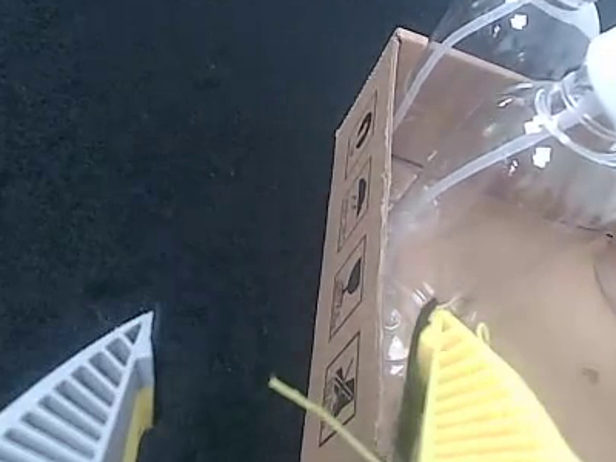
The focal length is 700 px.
500 mm: is the surface at (127,54) farther than that from the camera? Answer: No.
If I'm looking through this camera, how far away is the surface at (562,191)? Answer: Roughly 173 mm.
From where the camera stands, is the surface at (50,11) or the surface at (336,273) closer? Answer: Pretty sure it's the surface at (336,273).
Say how much deeper the surface at (73,125) sits than the surface at (90,302). Answer: It's 35 mm farther away.
Along the viewing direction, how far away is the surface at (313,214)? Answer: Roughly 252 mm from the viewpoint.
